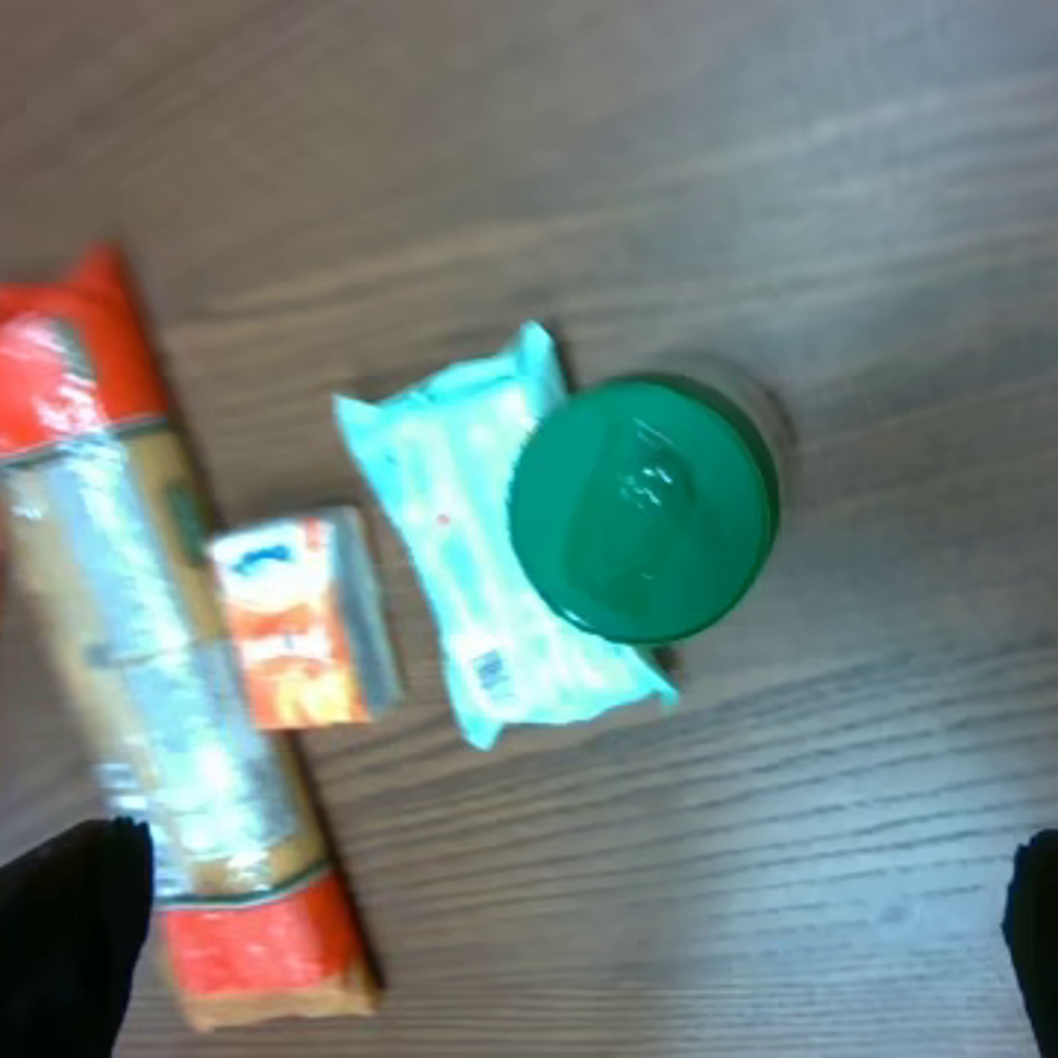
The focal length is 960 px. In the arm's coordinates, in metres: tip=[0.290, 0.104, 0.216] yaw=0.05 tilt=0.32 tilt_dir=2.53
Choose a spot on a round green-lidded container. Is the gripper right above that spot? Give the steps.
Round green-lidded container: at (645, 474)
Spot straight below the gripper: (736, 539)
Error right in the picture ≈ -0.022 m
Error up in the picture ≈ 0.014 m
Picture right, in the arm's axes = (cos(yaw), sin(yaw)) = (cos(0.05), sin(0.05)) = (0.999, 0.050)
Picture up, in the arm's axes = (-sin(yaw), cos(yaw)) = (-0.050, 0.999)
Move = error right × picture right + error up × picture up = -0.022 × (0.999, 0.050) + 0.014 × (-0.050, 0.999) = (-0.023, 0.013) m
Goal = tip + move = (0.290, 0.104) + (-0.023, 0.013) = (0.267, 0.117) m
Length of the move = √((-0.023)² + 0.013²) = 0.026 m
Lined up (within 0.02 m)? 0.026 ≥ 0.02, so no
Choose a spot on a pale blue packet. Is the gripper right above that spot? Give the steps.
Pale blue packet: at (536, 674)
Spot straight below the gripper: (736, 539)
Error right in the picture ≈ -0.072 m
Error up in the picture ≈ -0.069 m
Picture right, in the arm's axes = (cos(yaw), sin(yaw)) = (cos(0.05), sin(0.05)) = (0.999, 0.050)
Picture up, in the arm's axes = (-sin(yaw), cos(yaw)) = (-0.050, 0.999)
Move = error right × picture right + error up × picture up = -0.072 × (0.999, 0.050) + (-0.069) × (-0.050, 0.999) = (-0.068, -0.073) m
Goal = tip + move = (0.290, 0.104) + (-0.068, -0.073) = (0.222, 0.031) m
Length of the move = √((-0.068)² + (-0.073)²) = 0.100 m
Lined up (within 0.02 m)? 0.100 ≥ 0.02, so no
